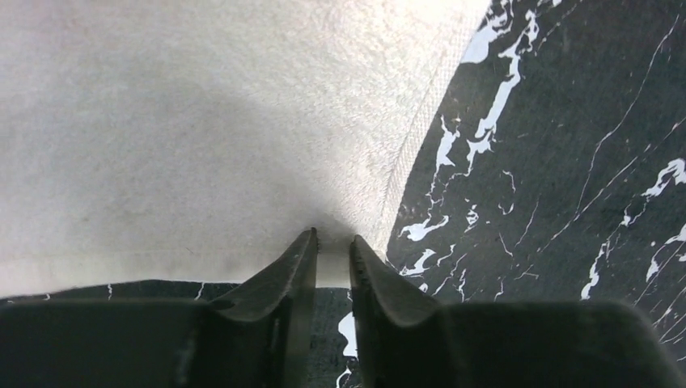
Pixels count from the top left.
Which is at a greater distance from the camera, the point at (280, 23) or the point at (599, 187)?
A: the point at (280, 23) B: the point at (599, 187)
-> B
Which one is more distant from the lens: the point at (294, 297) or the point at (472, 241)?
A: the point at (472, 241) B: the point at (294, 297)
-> A
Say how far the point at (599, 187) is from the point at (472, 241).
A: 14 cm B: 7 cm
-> B
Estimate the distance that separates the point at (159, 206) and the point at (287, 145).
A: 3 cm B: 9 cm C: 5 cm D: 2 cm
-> C
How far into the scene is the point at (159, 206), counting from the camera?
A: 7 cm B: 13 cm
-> B
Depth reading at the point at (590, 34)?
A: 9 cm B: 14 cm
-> B
